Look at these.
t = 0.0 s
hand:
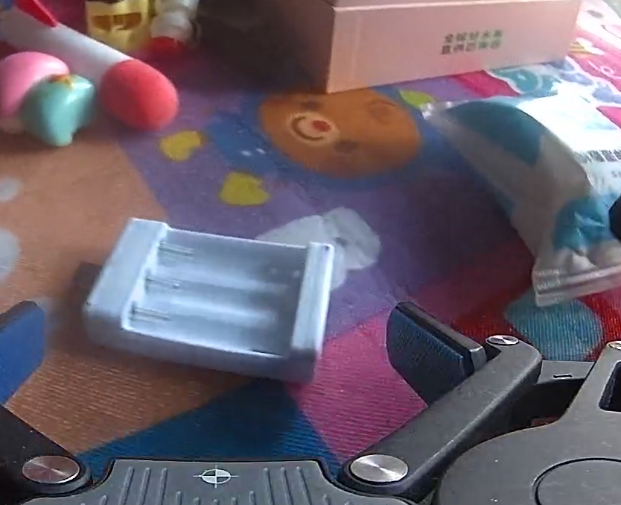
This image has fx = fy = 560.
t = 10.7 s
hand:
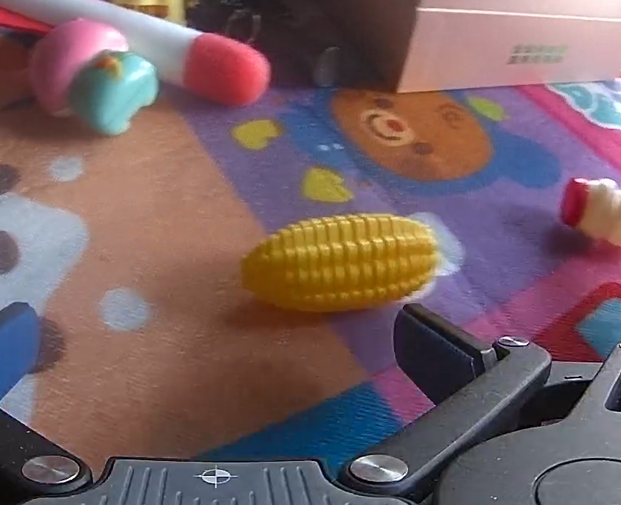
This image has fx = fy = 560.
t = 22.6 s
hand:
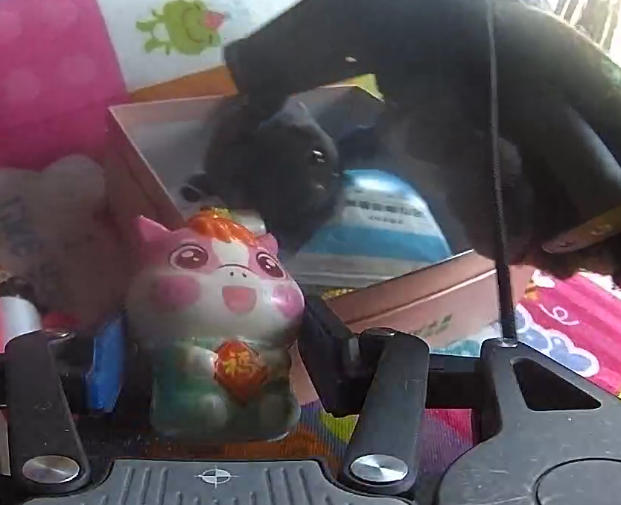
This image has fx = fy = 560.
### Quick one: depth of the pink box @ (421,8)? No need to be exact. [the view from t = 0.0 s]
0.28 m

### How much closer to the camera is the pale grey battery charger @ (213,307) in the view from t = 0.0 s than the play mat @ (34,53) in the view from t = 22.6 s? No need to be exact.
0.15 m

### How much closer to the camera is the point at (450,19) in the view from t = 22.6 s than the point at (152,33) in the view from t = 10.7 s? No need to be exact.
0.05 m

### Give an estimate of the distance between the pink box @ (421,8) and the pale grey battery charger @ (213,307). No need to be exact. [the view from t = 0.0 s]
0.21 m

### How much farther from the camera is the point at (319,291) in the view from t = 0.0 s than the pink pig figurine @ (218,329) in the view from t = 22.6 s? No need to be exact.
0.06 m

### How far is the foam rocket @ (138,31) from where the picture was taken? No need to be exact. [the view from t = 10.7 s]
0.25 m

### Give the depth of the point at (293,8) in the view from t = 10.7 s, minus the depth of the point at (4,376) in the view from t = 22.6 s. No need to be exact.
0.27 m

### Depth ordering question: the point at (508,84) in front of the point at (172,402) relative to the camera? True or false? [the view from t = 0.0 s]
false

